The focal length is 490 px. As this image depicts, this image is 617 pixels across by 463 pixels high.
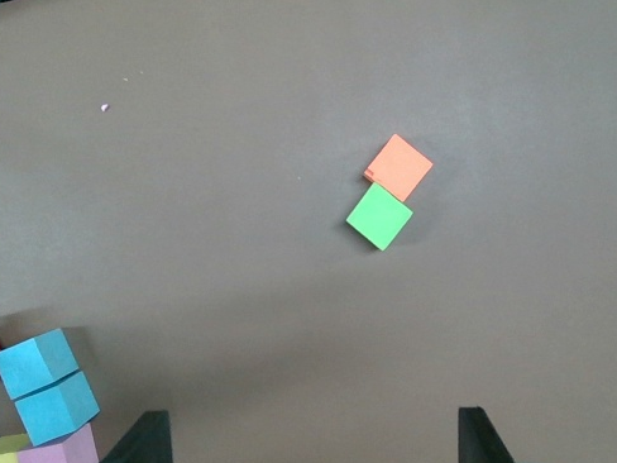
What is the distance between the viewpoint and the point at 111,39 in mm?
662

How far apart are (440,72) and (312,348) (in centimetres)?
40.1

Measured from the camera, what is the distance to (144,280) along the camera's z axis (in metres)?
0.673

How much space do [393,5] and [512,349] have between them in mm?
480

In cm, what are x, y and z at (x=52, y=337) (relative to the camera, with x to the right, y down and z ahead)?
(-33.2, 13.8, 65.9)

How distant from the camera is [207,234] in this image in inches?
26.10

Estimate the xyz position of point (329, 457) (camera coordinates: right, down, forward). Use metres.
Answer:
(0.029, 0.309, 0.663)

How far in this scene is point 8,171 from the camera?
68.2 cm

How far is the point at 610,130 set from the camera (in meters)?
0.610

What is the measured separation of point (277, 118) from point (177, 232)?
0.201 meters

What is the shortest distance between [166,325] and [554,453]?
55.6cm

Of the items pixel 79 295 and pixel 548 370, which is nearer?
pixel 548 370

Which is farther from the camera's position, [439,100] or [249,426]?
[249,426]

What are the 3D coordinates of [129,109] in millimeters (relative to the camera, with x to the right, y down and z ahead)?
(-234, -160, 664)

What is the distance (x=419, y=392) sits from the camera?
647mm

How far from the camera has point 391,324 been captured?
0.646 meters

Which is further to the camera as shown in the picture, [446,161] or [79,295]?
[79,295]

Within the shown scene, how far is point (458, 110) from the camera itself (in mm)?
626

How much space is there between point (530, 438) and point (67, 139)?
2.428 feet

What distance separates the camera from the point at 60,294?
684 mm

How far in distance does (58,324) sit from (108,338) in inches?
2.74
